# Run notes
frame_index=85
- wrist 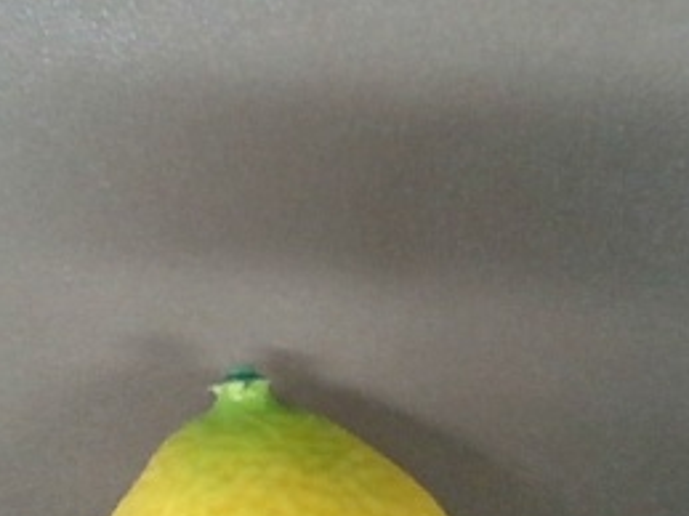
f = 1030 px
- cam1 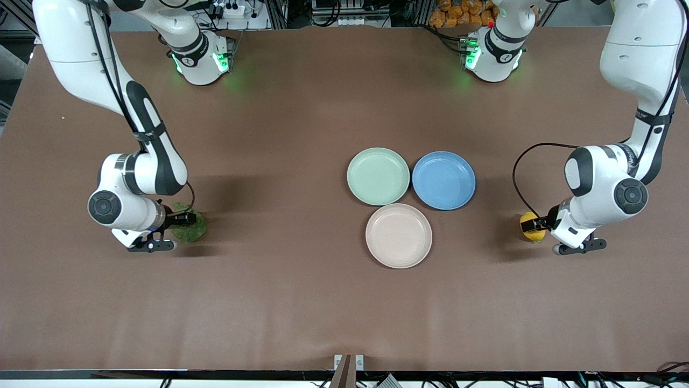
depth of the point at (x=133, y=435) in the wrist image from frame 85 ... 7.0 inches
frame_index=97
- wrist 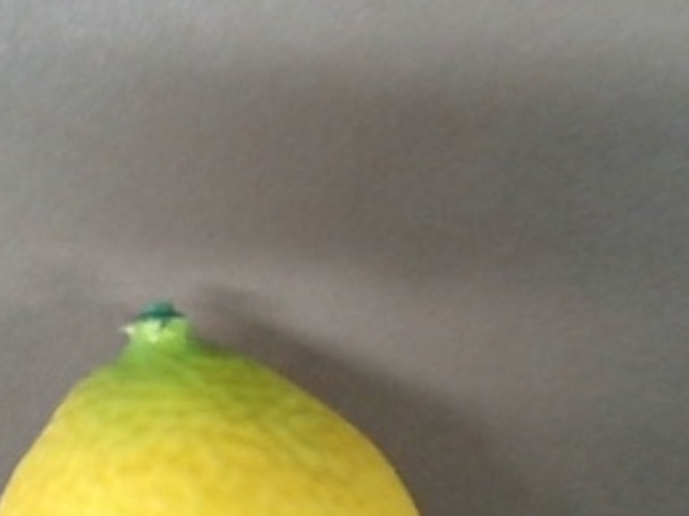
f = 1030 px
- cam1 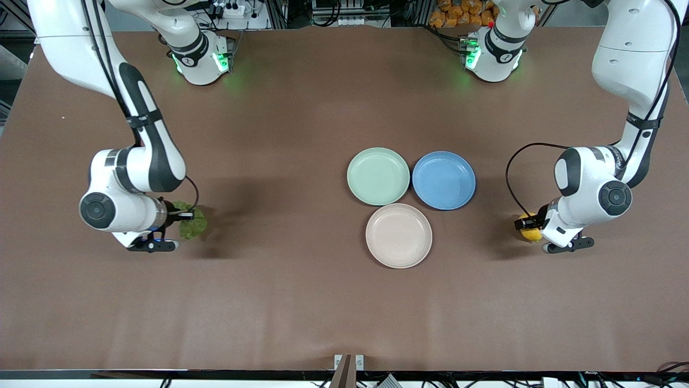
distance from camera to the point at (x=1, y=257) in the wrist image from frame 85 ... 6.7 inches
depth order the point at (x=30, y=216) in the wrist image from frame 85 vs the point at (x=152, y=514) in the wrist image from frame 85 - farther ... the point at (x=30, y=216) in the wrist image from frame 85
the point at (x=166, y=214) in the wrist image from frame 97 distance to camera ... 6.3 inches
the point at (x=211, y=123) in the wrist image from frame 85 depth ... 6.6 inches
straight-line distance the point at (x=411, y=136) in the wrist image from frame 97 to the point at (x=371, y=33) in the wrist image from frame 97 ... 0.6 inches
